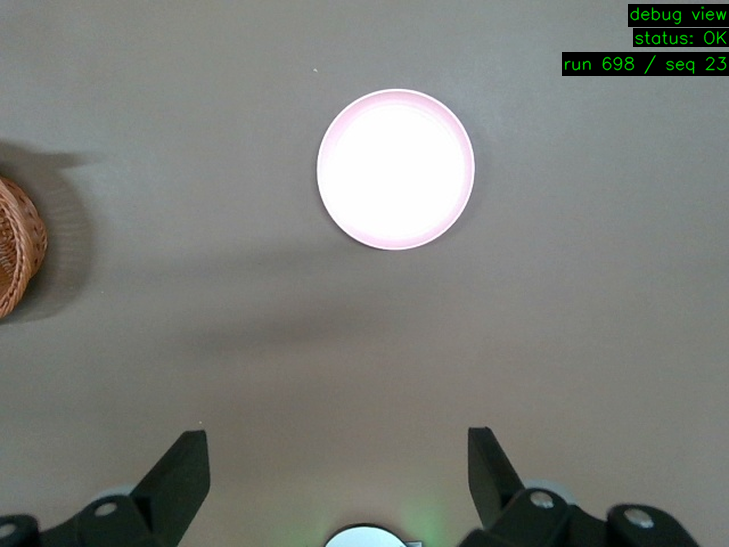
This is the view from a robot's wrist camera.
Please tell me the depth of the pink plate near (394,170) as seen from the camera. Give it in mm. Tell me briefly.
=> Somewhere near 560 mm.
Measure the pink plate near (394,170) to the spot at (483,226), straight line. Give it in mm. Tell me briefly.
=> ~138 mm
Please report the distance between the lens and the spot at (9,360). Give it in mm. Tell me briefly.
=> Roughly 646 mm from the viewpoint.
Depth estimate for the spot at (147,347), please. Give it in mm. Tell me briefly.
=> Depth: 635 mm.
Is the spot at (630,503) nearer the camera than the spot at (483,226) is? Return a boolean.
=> False
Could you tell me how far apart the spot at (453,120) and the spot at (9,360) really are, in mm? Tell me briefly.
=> Estimated: 717 mm.
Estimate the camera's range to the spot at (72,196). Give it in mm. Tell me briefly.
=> Depth: 590 mm.
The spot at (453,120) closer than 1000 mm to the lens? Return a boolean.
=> True
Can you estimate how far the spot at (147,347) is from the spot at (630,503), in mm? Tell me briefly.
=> Straight line: 763 mm.
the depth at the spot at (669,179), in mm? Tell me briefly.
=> It's about 561 mm away.
